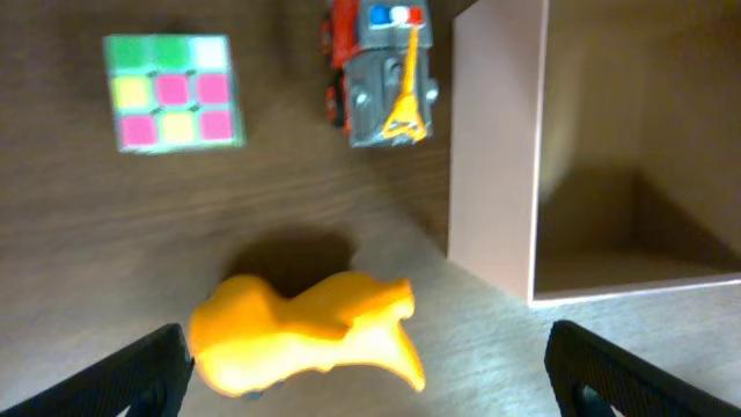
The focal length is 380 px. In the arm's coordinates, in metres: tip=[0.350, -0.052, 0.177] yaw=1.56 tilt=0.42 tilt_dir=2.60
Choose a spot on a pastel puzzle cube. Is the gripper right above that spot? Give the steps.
Pastel puzzle cube: at (170, 75)
Spot straight below the gripper: (315, 230)
Error right in the picture ≈ -0.079 m
Error up in the picture ≈ 0.092 m
Picture right, in the arm's axes = (cos(yaw), sin(yaw)) = (cos(1.56), sin(1.56)) = (0.011, 1.000)
Picture up, in the arm's axes = (-sin(yaw), cos(yaw)) = (-1.000, 0.011)
Move = error right * picture right + error up * picture up = -0.079 * (0.011, 1.000) + 0.092 * (-1.000, 0.011) = (-0.093, -0.078) m
Goal = tip + move = (0.350, -0.052) + (-0.093, -0.078) = (0.257, -0.130) m
Distance to move = sqrt((-0.093)^2 + (-0.078)^2) = 0.121 m
Lined up (within 0.02 m)? 0.121 >= 0.02, so no
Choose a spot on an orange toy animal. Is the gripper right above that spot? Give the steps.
Orange toy animal: at (266, 336)
Spot straight below the gripper: (315, 230)
Error right in the picture ≈ -0.032 m
Error up in the picture ≈ -0.052 m
Picture right, in the arm's axes = (cos(yaw), sin(yaw)) = (cos(1.56), sin(1.56)) = (0.011, 1.000)
Picture up, in the arm's axes = (-sin(yaw), cos(yaw)) = (-1.000, 0.011)
Move = error right * picture right + error up * picture up = -0.032 * (0.011, 1.000) + (-0.052) * (-1.000, 0.011) = (0.052, -0.033) m
Goal = tip + move = (0.350, -0.052) + (0.052, -0.033) = (0.402, -0.085) m
Distance to move = sqrt(0.052^2 + (-0.033)^2) = 0.062 m
Lined up (within 0.02 m)? 0.062 >= 0.02, so no
